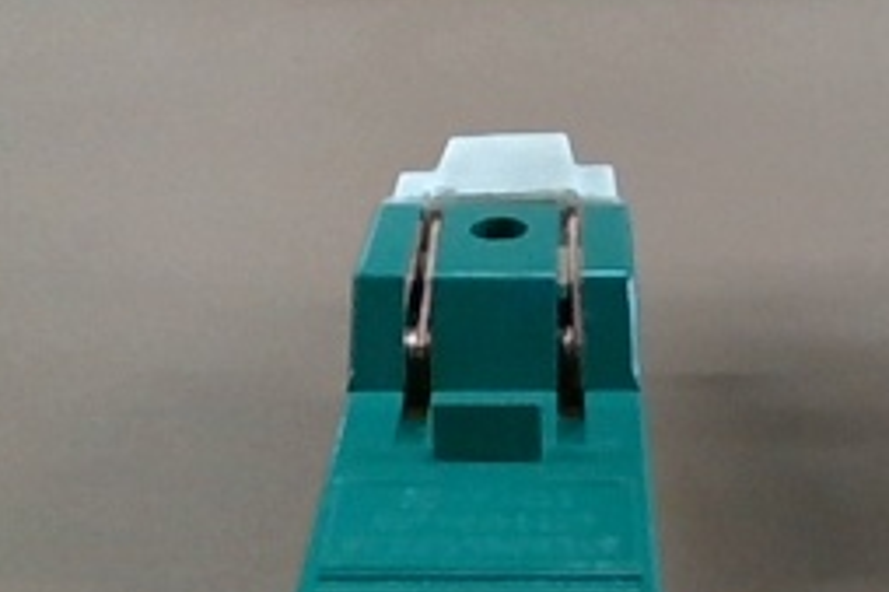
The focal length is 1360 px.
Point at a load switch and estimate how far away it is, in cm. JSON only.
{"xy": [474, 579], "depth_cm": 16.3}
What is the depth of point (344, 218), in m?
0.333
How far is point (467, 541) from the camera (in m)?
0.169
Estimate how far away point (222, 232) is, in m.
0.325
